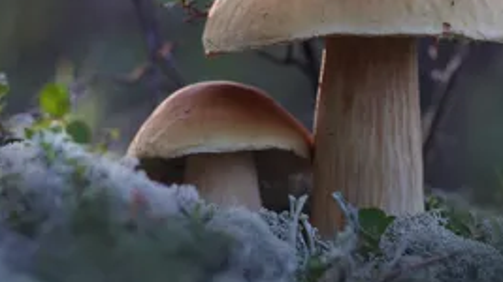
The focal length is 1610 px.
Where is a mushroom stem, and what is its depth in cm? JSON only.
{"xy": [368, 128], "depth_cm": 40.7}
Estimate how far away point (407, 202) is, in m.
0.408
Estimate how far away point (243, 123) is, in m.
0.398
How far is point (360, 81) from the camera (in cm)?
40.7
